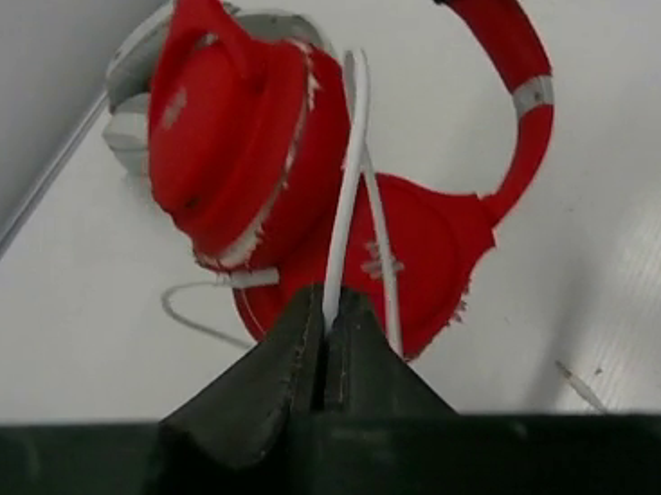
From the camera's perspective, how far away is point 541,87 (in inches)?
11.83

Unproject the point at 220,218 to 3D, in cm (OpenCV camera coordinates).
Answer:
(-3.5, -1.0, 23.1)

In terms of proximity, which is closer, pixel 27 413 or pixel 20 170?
pixel 27 413

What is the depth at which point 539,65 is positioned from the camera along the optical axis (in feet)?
0.994

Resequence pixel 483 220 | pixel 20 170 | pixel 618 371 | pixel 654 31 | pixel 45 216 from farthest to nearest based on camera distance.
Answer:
pixel 20 170 > pixel 45 216 > pixel 654 31 > pixel 618 371 > pixel 483 220

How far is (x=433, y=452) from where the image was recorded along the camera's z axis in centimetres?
3.4

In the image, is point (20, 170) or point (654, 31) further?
point (20, 170)

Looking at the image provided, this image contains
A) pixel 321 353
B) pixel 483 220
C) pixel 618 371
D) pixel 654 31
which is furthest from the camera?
pixel 654 31

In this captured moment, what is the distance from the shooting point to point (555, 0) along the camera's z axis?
567 millimetres

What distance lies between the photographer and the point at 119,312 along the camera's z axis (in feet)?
1.944

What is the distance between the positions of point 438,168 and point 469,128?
0.041 metres

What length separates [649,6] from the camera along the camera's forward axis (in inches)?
20.97

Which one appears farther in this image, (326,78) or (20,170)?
(20,170)

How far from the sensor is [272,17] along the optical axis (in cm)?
60.0

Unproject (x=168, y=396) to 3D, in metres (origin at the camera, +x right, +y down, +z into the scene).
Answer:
(-0.122, 0.112, 0.544)

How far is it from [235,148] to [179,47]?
5.4 centimetres

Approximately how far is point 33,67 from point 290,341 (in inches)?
26.55

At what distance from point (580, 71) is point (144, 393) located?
0.418 meters

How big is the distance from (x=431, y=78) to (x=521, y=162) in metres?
0.306

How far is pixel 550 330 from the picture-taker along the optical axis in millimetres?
461

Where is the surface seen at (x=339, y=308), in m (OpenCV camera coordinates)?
(0.002, 0.011, 0.129)

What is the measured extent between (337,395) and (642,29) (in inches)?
20.98

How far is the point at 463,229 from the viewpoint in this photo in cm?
25.6
